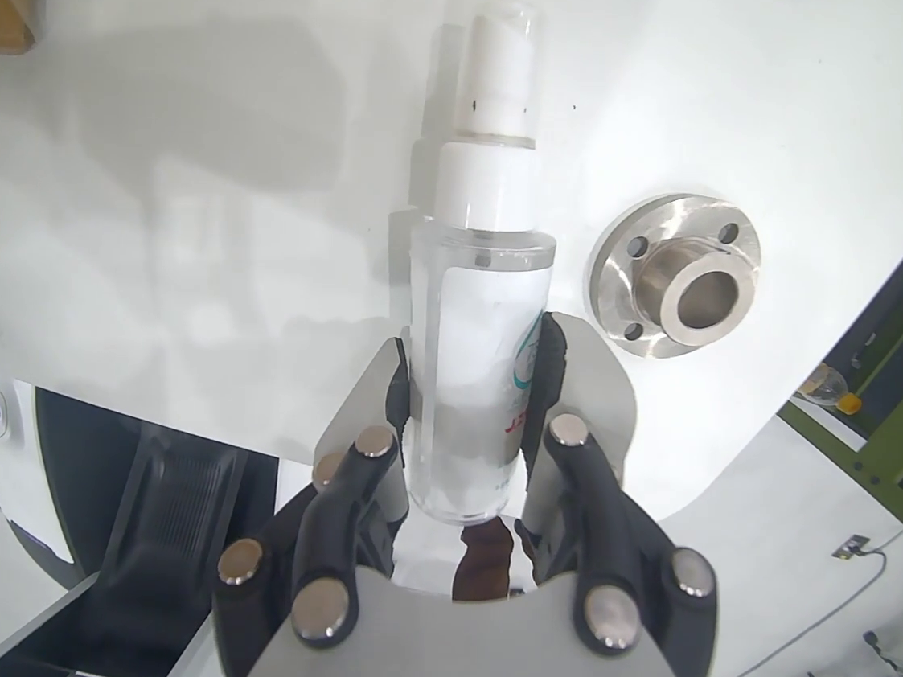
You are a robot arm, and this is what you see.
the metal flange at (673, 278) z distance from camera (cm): 11
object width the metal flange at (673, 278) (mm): 48
